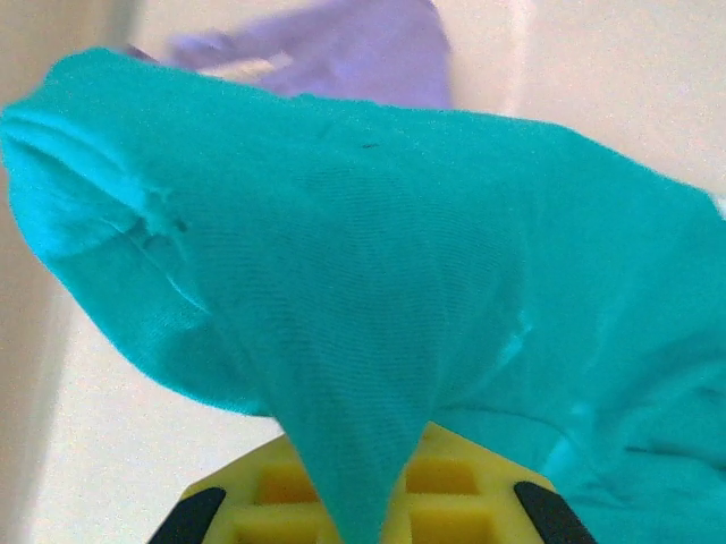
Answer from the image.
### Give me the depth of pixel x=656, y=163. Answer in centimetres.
24.4 cm or so.

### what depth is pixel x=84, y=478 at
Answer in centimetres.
I'd estimate 29.2 cm.

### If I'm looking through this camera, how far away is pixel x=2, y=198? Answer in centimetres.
The depth is 33.0 cm.

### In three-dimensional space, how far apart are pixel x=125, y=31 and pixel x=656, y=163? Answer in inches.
Around 16.3 in, point to point.

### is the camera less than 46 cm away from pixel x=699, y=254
Yes

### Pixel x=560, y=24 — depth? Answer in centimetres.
The depth is 26.8 cm.

